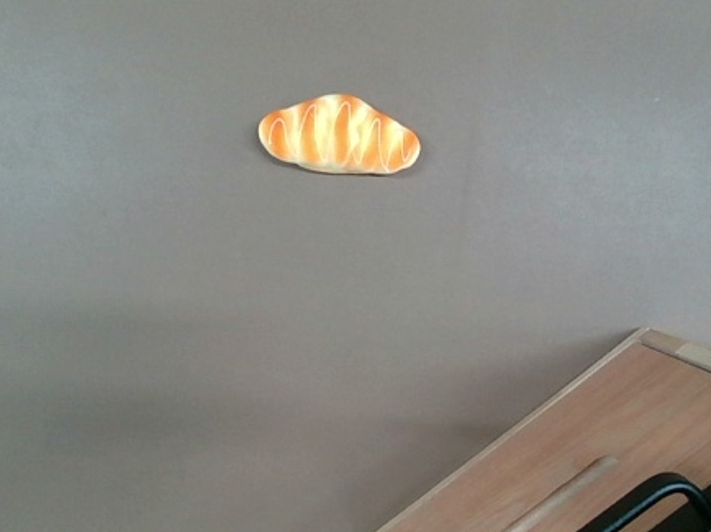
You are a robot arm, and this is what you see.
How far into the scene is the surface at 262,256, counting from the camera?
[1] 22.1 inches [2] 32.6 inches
1
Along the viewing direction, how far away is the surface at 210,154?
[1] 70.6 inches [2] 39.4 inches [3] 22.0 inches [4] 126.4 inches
3
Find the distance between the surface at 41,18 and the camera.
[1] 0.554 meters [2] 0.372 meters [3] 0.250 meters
1
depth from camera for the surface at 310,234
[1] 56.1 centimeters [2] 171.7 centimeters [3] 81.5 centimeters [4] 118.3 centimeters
1
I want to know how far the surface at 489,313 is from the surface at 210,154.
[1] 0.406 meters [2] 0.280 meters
2
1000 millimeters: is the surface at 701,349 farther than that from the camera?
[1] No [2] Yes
1
